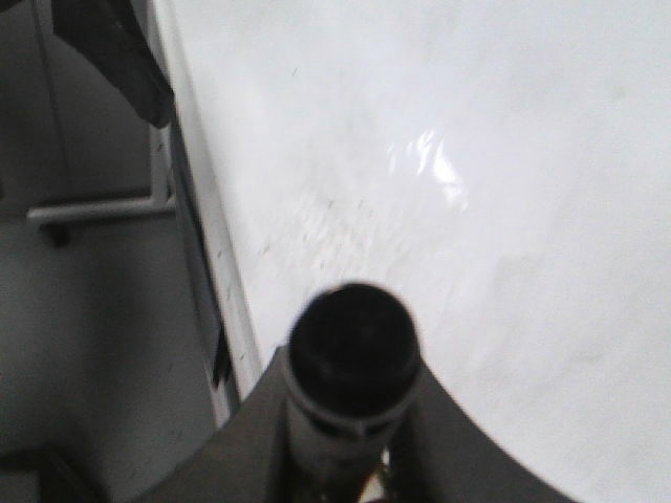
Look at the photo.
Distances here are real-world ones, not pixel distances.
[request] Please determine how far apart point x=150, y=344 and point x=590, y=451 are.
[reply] 1063 millimetres
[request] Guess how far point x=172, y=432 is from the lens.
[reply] 1047 millimetres
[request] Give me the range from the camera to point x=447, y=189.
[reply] 306 millimetres
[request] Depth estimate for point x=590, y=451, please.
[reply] 233 millimetres
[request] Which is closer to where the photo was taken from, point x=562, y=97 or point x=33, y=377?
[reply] Point x=562, y=97
